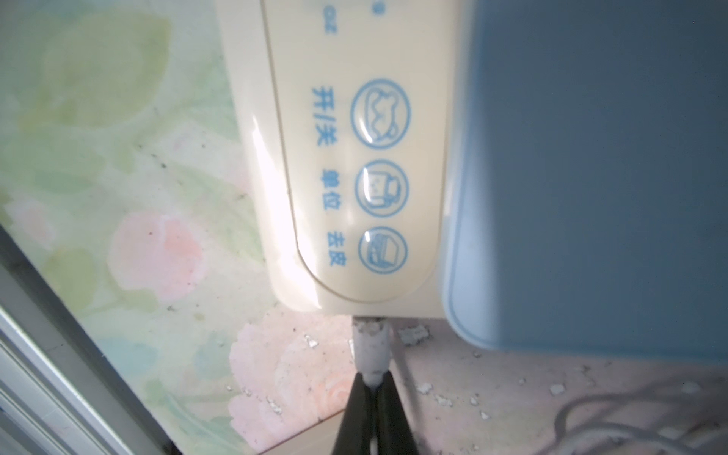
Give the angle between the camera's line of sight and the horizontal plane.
about 68 degrees
